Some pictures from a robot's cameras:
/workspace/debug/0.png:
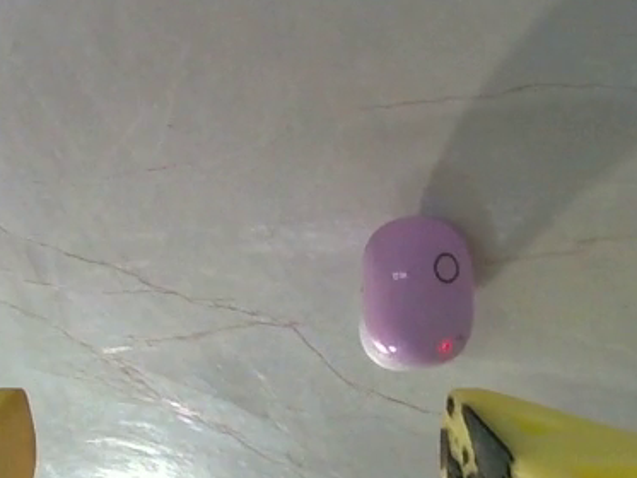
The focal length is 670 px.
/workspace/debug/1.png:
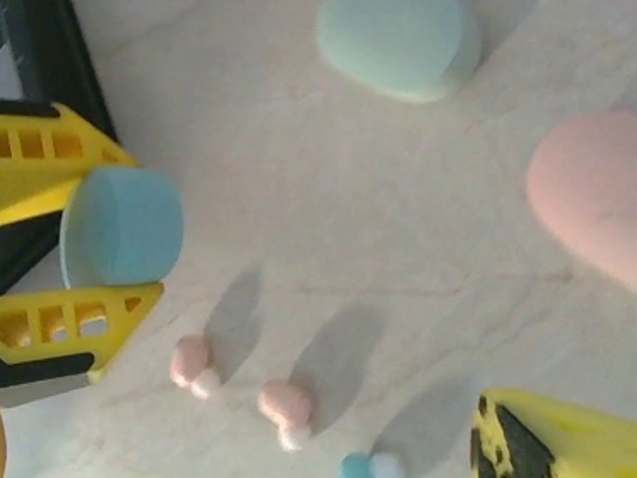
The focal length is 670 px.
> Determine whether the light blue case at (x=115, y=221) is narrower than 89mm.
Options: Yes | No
Yes
